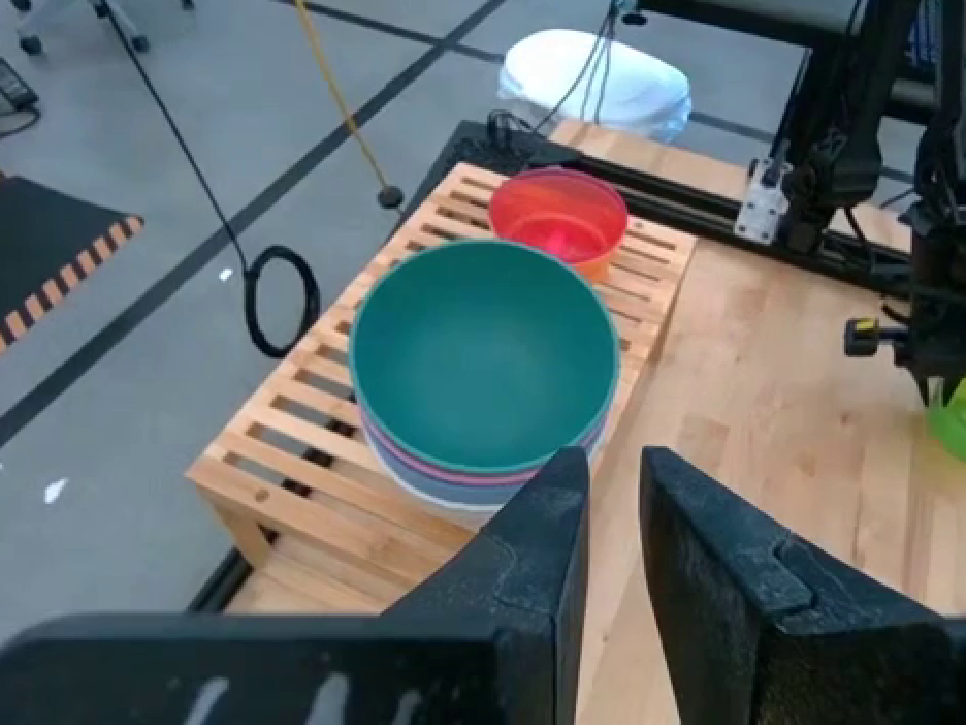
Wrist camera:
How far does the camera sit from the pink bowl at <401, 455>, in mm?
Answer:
346 mm
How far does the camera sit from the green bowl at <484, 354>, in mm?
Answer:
426 mm
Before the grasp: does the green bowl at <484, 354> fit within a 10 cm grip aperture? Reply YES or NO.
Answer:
NO
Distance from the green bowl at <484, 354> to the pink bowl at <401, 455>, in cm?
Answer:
10.1 cm
